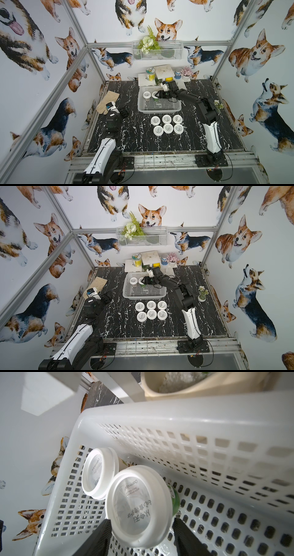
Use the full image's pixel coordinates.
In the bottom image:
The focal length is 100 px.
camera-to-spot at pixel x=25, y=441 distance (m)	0.433
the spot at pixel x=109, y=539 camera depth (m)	0.090
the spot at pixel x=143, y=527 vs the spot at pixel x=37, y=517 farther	spot at pixel x=37, y=517
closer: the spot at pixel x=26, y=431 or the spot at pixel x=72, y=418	spot at pixel x=26, y=431
